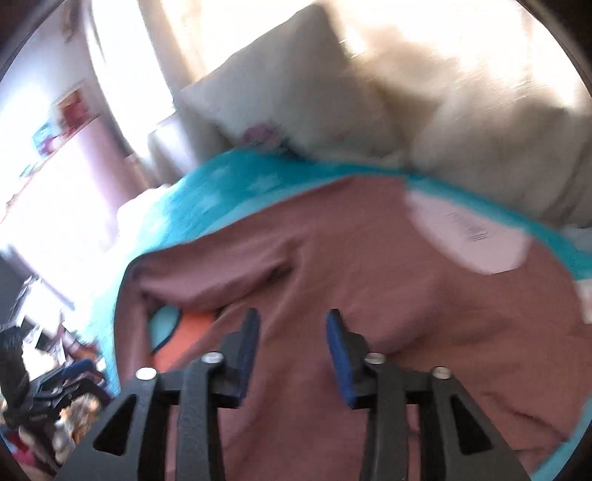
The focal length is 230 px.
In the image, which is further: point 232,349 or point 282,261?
point 282,261

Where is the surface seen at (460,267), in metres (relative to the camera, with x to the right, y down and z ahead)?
(0.168, 0.018, 0.186)

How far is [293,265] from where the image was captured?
0.702 feet

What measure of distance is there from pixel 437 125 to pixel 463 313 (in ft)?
0.88

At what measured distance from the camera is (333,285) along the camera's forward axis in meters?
0.19

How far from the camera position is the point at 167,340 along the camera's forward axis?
0.611 ft

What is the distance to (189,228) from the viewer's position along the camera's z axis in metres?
0.34

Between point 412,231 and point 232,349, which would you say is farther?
point 412,231

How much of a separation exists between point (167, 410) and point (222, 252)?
197mm

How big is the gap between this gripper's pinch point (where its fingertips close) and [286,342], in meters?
0.05

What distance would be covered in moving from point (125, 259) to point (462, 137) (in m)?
0.56

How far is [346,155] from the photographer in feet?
1.15

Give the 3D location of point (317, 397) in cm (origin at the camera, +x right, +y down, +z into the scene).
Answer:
(1.6, 10.0, 13.1)

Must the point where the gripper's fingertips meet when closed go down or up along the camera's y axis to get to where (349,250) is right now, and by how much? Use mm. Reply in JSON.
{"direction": "up", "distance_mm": 36}

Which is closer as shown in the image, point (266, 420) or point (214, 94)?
point (266, 420)

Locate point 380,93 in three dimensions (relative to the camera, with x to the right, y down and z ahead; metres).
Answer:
(0.115, -0.207, 0.235)

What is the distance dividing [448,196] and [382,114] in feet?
0.50

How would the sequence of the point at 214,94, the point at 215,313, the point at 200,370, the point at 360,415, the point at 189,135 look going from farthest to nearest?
1. the point at 189,135
2. the point at 214,94
3. the point at 215,313
4. the point at 360,415
5. the point at 200,370

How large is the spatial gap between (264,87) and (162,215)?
0.31m

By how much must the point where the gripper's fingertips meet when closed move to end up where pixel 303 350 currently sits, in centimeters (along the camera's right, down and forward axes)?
(0.6, 3.9, 3.0)

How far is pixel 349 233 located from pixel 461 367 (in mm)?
169

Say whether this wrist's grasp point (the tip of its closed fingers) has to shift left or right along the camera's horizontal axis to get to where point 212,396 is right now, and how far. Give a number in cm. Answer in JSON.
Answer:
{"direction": "left", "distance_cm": 2.8}

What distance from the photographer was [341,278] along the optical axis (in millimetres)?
196

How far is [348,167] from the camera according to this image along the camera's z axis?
0.37 m

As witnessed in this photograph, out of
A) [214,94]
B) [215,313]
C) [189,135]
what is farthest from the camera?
[189,135]

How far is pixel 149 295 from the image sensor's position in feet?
0.71

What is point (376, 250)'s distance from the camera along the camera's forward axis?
21.4cm
